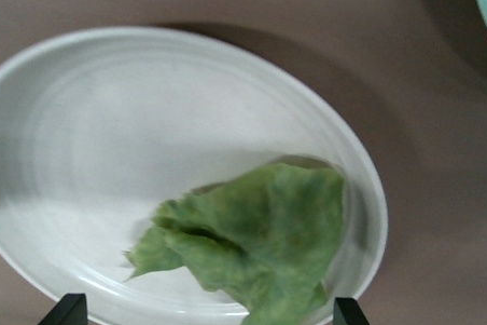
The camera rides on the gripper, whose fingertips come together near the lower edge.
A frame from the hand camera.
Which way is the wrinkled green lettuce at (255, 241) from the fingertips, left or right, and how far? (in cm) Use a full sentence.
The lateral move that lines the hand up with the wrinkled green lettuce at (255, 241) is 1.9 cm right.
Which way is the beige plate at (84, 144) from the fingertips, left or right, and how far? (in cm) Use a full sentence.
The lateral move that lines the hand up with the beige plate at (84, 144) is 6.2 cm left.
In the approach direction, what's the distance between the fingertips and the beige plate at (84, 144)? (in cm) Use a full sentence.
Depth-wise, along the approach, the beige plate at (84, 144) lies in front of the fingers by 4.0 cm.
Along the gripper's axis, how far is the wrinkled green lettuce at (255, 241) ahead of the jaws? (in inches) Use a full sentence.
The axial distance from the jaws to the wrinkled green lettuce at (255, 241) is 1.2 in.
